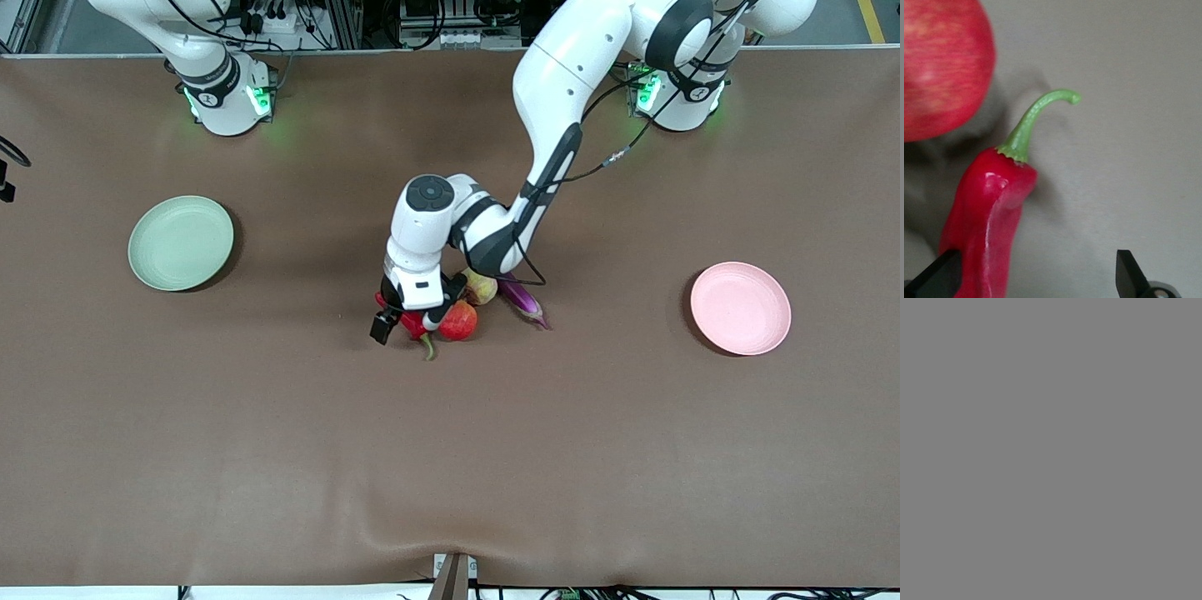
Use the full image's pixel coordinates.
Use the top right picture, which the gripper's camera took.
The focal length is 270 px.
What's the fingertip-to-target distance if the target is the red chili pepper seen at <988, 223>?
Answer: 0.053m.
